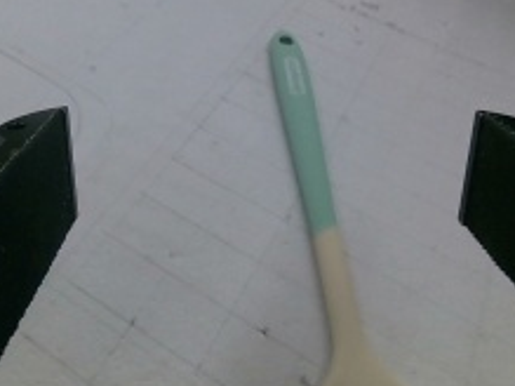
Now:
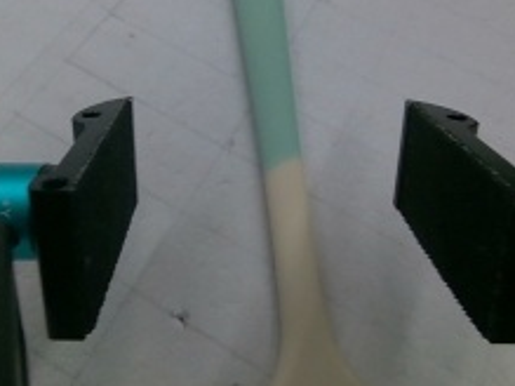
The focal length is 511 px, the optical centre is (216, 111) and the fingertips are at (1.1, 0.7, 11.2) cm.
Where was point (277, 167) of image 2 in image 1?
[322, 233]
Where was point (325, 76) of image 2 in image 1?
[349, 173]
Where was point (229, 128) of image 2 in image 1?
[286, 207]
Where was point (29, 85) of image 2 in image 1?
[149, 175]
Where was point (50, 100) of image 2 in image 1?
[164, 185]
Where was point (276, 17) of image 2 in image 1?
[314, 132]
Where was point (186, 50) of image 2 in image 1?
[253, 153]
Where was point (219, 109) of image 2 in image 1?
[279, 194]
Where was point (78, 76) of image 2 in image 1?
[181, 169]
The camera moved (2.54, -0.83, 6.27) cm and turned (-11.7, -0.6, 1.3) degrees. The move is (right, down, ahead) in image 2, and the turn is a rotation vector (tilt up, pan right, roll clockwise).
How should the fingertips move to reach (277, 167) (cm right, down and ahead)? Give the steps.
Match in image 1: (322, 233)
Lens distortion: small
Without the rotation = (322, 233) rotated by (11.7, 0.6, -1.3) degrees = (326, 124)
Disparity in x = 326 - 277 = 49 px
Pixels from centre = 326 - 216 = 110 px
Depth = (focal length * move right - pixels from centre * move ahead) / disparity = (511 * 2.54 - 110 * 6.27) / 49 = (1297.94 - 689.7) / 49 = 608.24 / 49 = 12.4 cm
Right of the camera = (x - centre x) * depth / focal length = (277 - 216) * 12.4 / 511 = 1.5 cm
Down from the camera = (y - centre y) * depth / focal length = (167 - 111) * 12.4 / 511 = 1.4 cm
From the fingertips = (right, down, depth) - fingertips = (1.5, 1.4, 12.4) - (1.1, 0.7, 11.2) = (0.4, 0.7, 1.2) cm
Between the fingers? maybe
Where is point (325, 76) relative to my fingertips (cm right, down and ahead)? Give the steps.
Match in image 1: (349, 173)
Lens distortion: small
Without the rotation = (349, 173) rotated by (11.7, 0.6, -1.3) degrees = (354, 65)
Disparity in x = 354 - 325 = 29 px
Pixels from centre = 354 - 216 = 138 px
Depth = (focal length * move right - pixels from centre * move ahead) / disparity = (511 * 2.54 - 138 * 6.27) / 29 = (1297.94 - 865.26) / 29 = 432.68 / 29 = 14.9 cm
Right of the camera = (x - centre x) * depth / focal length = (325 - 216) * 14.9 / 511 = 3.2 cm
Down from the camera = (y - centre y) * depth / focal length = (76 - 111) * 14.9 / 511 = -1.0 cm
From the fingertips = (right, down, depth) - fingertips = (3.2, -1.0, 14.9) - (1.1, 0.7, 11.2) = (2.1, -1.7, 3.7) cm
Between the fingers? no
